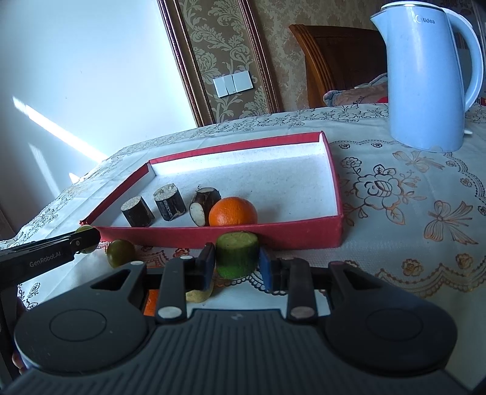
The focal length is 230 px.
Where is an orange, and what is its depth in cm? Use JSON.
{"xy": [230, 211], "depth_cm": 19.1}
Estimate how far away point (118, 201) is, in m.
0.338
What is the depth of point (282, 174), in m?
0.292
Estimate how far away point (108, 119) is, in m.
0.862
